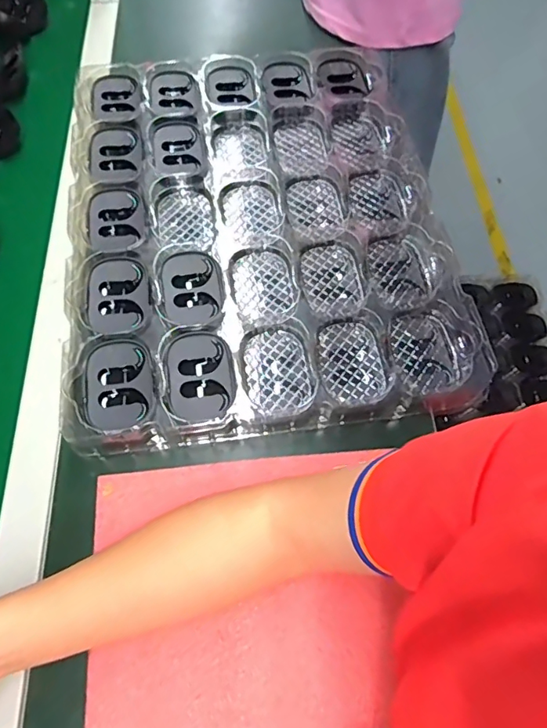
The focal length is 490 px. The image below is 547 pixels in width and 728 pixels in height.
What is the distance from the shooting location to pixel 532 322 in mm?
962

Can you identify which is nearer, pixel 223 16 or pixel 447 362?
pixel 447 362

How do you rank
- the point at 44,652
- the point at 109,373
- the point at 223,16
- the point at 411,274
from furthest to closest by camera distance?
the point at 223,16
the point at 411,274
the point at 109,373
the point at 44,652

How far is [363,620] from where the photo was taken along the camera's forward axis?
1.259 feet

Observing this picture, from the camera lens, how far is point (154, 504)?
42.5 cm

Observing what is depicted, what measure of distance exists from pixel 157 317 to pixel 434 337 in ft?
0.891

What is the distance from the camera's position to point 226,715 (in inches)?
14.20

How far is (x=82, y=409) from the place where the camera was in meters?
0.431

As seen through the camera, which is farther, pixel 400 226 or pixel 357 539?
pixel 400 226

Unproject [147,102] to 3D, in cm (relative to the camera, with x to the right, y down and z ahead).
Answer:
(-15.3, -31.7, 59.8)

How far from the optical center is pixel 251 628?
0.384m

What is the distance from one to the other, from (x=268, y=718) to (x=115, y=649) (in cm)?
12.4

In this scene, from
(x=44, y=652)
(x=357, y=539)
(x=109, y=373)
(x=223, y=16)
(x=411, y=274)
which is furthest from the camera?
(x=223, y=16)

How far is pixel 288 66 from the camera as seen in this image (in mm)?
633

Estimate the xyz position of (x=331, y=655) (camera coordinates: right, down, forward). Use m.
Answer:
(0.045, 0.223, 0.378)

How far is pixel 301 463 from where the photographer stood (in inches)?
17.31

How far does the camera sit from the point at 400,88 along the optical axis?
29.72 inches

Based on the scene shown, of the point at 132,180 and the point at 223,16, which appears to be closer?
the point at 132,180

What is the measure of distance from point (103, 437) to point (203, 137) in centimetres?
37.0

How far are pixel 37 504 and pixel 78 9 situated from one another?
829 mm

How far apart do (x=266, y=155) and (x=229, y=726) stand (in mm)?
556

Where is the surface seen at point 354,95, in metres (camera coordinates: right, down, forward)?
(0.101, -0.335, 0.614)

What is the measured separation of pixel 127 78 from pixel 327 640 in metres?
0.660
